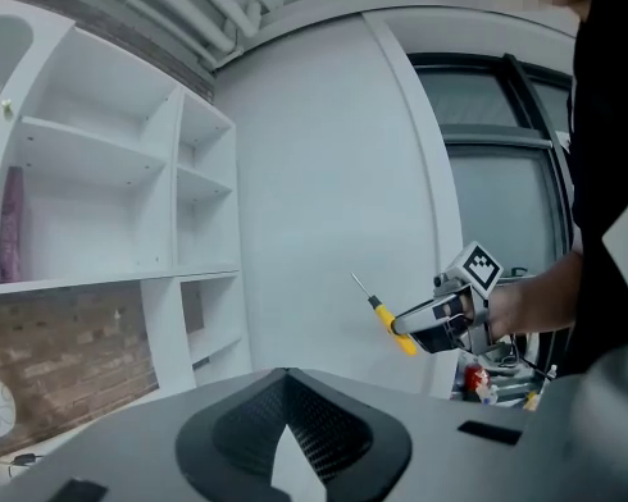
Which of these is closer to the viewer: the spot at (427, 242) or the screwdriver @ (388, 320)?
The screwdriver @ (388, 320).
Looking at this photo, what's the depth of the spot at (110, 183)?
Somewhere near 0.420 metres.
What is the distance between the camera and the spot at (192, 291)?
Around 0.767 metres.
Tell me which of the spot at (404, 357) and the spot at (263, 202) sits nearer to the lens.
The spot at (404, 357) is the nearer one.
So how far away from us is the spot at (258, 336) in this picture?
Its depth is about 0.886 metres.
